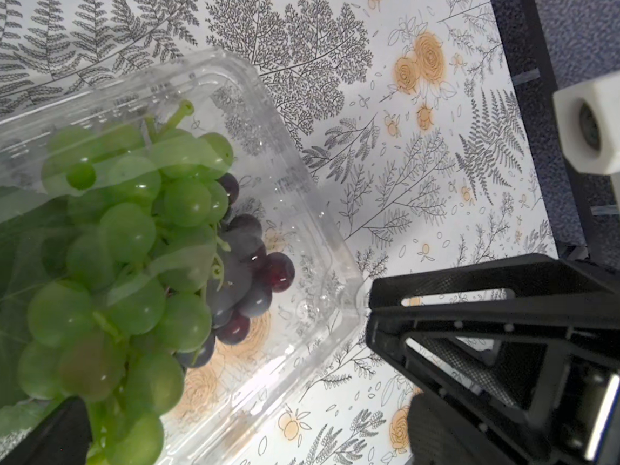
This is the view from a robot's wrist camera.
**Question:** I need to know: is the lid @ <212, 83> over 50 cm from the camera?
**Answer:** No.

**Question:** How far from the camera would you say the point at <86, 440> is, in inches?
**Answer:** 3.2 in.

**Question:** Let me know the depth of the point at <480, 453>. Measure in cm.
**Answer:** 8.2 cm.

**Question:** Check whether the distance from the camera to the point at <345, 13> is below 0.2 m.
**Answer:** No.

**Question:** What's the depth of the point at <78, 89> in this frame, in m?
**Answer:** 0.160 m.

